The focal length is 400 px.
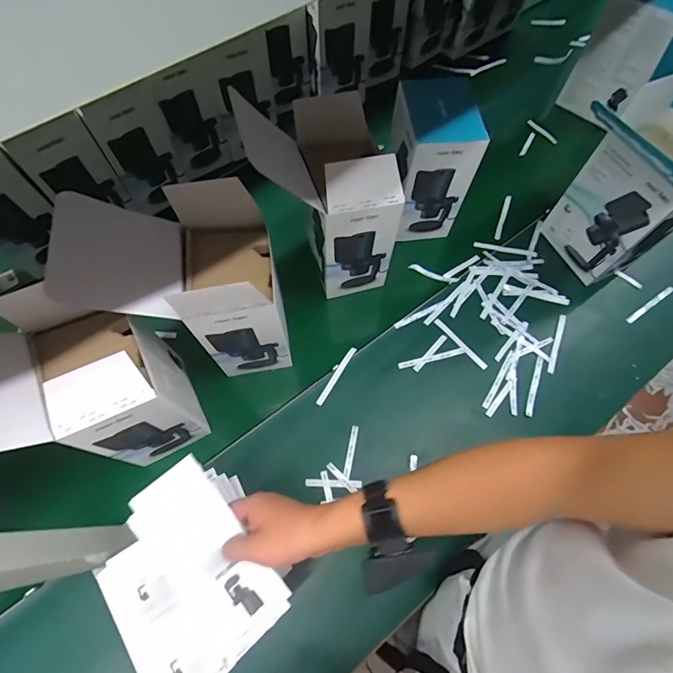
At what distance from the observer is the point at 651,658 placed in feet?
0.752

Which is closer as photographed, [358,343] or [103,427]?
[103,427]

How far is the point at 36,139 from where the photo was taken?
608mm

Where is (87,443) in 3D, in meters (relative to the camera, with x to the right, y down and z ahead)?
(-0.299, 0.129, 0.482)

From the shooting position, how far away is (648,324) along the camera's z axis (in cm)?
72.3

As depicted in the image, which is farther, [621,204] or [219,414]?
[219,414]

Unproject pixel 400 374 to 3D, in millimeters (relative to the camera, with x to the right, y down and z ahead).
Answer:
(110, 65, 689)

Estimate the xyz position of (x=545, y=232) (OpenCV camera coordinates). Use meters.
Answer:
(0.409, -0.204, 0.787)

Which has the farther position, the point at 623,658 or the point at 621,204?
the point at 621,204

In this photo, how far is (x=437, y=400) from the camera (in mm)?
671

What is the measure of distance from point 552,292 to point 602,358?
14.1 cm

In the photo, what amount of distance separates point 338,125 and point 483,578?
0.602m

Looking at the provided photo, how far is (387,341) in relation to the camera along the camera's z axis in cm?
70.8

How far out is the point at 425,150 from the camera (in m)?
0.604

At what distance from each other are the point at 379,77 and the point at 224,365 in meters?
0.786

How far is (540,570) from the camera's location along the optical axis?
33.9 cm

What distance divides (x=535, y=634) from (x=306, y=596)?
34.1 centimetres

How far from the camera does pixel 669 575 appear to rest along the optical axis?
24.7 centimetres

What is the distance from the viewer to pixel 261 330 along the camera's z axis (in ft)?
1.852

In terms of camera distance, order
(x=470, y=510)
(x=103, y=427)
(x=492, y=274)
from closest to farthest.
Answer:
(x=470, y=510) < (x=103, y=427) < (x=492, y=274)

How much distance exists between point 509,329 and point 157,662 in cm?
70.1

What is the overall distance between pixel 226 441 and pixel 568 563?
1.968ft

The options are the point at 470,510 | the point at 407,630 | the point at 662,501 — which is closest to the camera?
the point at 662,501
